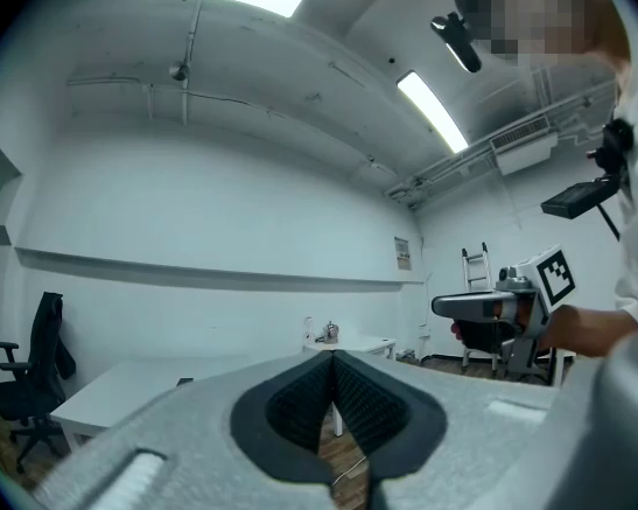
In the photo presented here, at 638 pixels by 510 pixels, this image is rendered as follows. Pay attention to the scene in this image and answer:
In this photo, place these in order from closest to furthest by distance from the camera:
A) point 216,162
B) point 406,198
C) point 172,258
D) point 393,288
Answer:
point 172,258 → point 216,162 → point 393,288 → point 406,198

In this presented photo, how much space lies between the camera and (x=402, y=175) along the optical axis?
248.7 centimetres

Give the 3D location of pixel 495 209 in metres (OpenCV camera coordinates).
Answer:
(2.721, -0.772, 1.971)

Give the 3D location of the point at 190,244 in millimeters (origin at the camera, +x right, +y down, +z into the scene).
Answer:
(-1058, -98, 1301)

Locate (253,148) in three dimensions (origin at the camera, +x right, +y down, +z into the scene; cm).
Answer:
(-74.7, -120.2, 180.5)

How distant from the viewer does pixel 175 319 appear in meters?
1.207

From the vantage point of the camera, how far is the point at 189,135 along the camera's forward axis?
4.772 feet

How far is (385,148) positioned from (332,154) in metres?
0.773

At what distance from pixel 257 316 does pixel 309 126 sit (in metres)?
1.997

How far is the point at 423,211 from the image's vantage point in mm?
3113

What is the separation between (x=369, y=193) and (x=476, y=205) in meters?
1.843

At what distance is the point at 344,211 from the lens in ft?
7.417

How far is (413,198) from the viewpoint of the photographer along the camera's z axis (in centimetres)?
301.8

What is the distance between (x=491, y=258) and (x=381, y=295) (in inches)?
72.61

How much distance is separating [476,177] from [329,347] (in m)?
3.468

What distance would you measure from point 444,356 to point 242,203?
12.316 ft

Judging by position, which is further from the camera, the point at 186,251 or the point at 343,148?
the point at 343,148

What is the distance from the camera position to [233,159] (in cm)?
166.1

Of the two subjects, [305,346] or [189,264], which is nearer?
[189,264]

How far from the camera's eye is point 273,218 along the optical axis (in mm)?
1734

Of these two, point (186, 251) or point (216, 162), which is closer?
point (186, 251)

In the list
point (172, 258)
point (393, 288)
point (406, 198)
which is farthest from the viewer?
point (406, 198)

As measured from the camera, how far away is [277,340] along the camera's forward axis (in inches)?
62.49
